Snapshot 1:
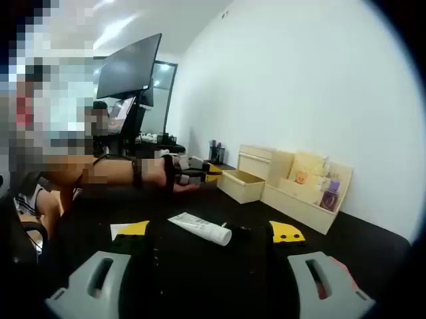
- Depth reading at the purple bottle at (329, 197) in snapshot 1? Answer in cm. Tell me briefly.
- 22.6cm, roughly.
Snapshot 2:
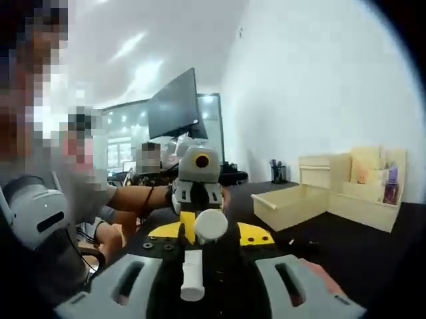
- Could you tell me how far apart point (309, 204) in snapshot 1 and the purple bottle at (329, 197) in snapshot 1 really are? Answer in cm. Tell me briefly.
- Roughly 5.8cm.
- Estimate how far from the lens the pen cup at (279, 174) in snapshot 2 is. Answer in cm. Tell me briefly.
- Approximately 74.7cm.
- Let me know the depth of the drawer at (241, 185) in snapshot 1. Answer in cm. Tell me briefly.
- 34.2cm.
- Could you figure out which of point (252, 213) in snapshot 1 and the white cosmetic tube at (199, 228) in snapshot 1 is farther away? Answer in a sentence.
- Point (252, 213) in snapshot 1, it's more distant.
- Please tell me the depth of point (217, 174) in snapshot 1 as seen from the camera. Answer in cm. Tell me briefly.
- About 40.3cm from the camera.
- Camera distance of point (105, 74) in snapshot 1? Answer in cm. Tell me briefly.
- About 64.6cm from the camera.
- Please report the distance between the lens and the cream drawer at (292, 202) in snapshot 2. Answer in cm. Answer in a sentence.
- The depth is 24.4cm.
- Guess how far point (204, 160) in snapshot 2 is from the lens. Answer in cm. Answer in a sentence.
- Its depth is about 24.0cm.
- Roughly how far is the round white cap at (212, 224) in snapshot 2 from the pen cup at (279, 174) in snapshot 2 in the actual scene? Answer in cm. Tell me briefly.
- Approximately 75.1cm.
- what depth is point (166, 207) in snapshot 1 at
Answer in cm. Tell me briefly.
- Looks like 27.5cm.
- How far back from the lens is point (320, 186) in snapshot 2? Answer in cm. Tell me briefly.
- Close to 29.3cm.
